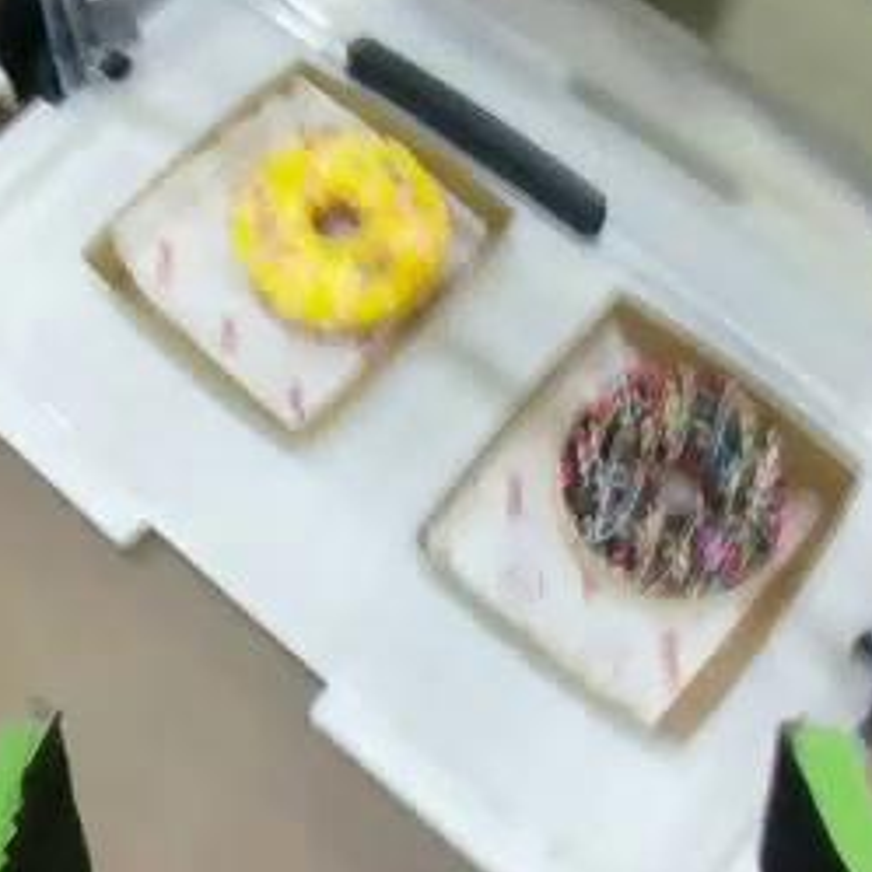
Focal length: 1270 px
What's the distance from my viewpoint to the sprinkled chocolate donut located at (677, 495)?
493 millimeters.
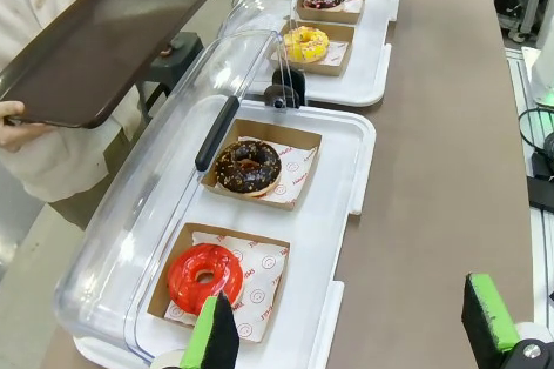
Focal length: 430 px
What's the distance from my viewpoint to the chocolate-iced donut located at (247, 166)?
568 millimeters.
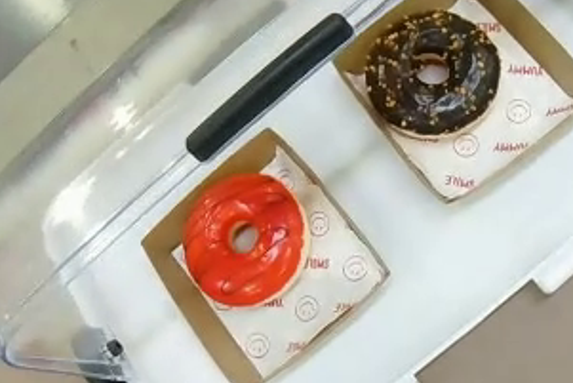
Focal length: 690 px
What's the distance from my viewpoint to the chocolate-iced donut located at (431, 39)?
453 millimeters.
